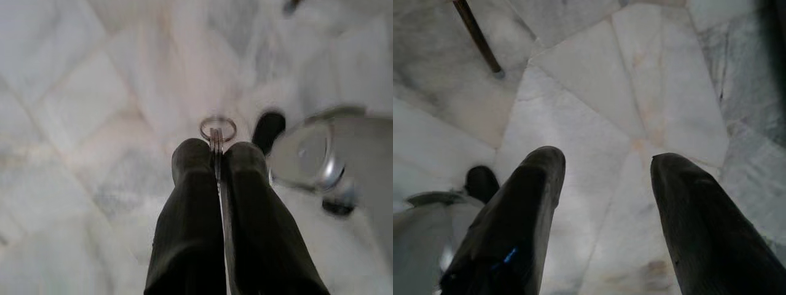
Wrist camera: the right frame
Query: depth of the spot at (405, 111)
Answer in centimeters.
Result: around 56.9 cm
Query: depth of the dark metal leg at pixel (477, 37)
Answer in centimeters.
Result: around 43.9 cm
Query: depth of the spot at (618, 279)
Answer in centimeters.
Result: around 70.8 cm
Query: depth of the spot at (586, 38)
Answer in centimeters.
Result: around 65.2 cm
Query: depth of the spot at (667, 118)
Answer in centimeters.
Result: around 70.9 cm
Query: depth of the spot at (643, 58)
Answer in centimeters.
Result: around 68.7 cm
